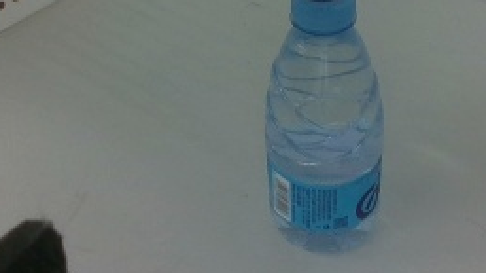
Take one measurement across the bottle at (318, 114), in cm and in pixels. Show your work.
Real size ≈ 6.1 cm
Edge pixels: (267, 114), (382, 114)
Size in the image = 382 - 267 = 115 px
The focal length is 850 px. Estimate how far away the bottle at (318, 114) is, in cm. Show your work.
Distance from the camera = focal length · real size / size in the image = 850 · 6.1 / 115 = 45.1 cm
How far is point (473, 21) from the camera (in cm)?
66.8
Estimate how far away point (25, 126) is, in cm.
58.5
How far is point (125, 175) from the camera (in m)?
0.548
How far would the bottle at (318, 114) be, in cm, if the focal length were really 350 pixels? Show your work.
Distance from the camera = focal length · real size / size in the image = 350 · 6.1 / 115 = 18.6 cm
